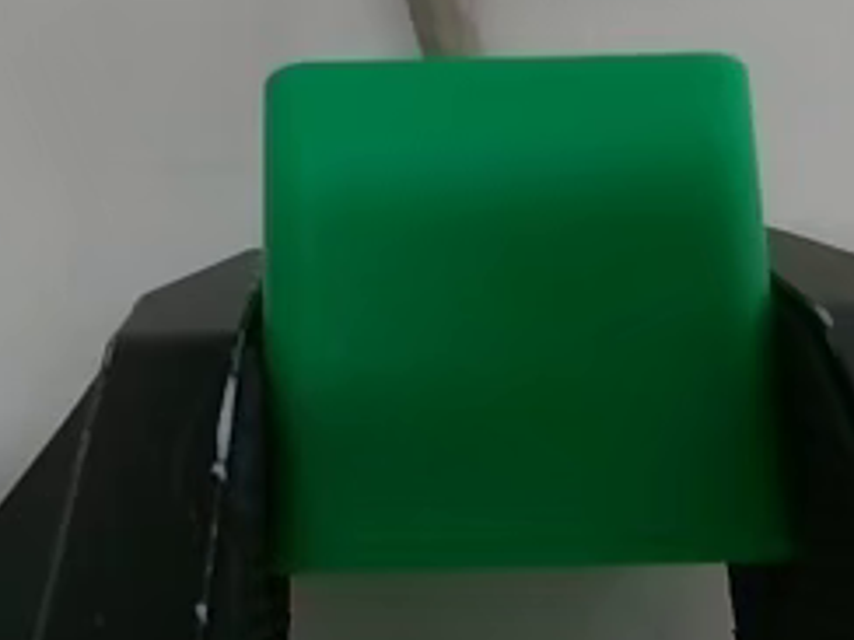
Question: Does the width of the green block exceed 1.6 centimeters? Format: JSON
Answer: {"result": true}

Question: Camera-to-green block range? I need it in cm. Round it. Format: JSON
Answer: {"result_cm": 8}

